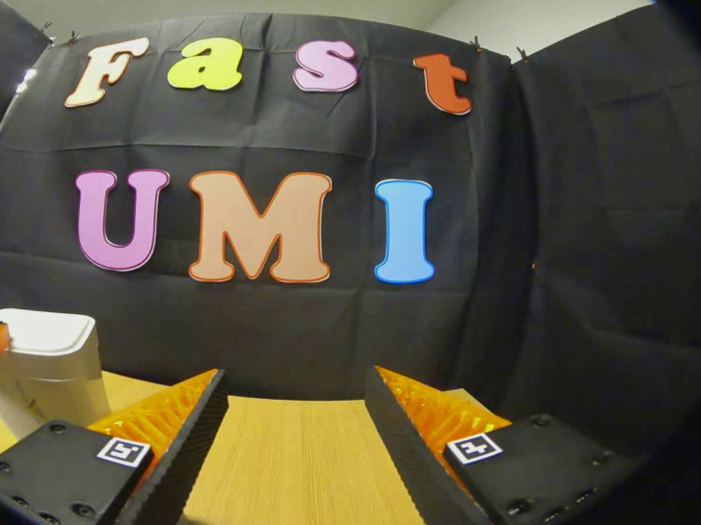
What's the 3D distance the surface at <390, 164> to the surface at <453, 80> in centimeters? A rough figure will do. Just the number.
54

What's the 3D distance the surface at <357, 153> to the surface at <406, 54> in centimeters? A rough figure will do. Just the number.
56

What's the 3D distance the surface at <429, 137> to the surface at <356, 248> in centimeters? A rough figure will do. Just the number.
45

Which is further into the scene, the surface at <453, 80> or the surface at <356, 248>?
surface at <453, 80>

what is distance of the surface at <390, 164> to the camera
I need it in centimeters. A rough figure will do. Just the number.
81

depth of the surface at <357, 153>
I need it in centimeters. A rough figure will do. Just the number.
78

At what distance from the camera does the surface at <474, 204> appear in centimeters? A rough figure will do. Just the number.
85

